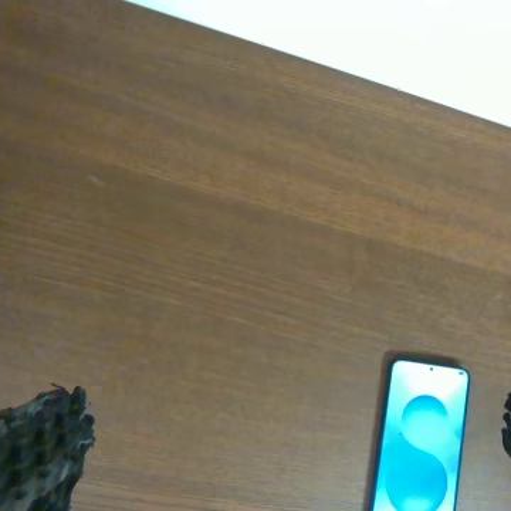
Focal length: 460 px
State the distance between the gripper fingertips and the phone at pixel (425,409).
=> Approximately 13.6 inches.
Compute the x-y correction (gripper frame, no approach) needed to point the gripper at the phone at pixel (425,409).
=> 4.1 inches to the right, 9.0 inches down.
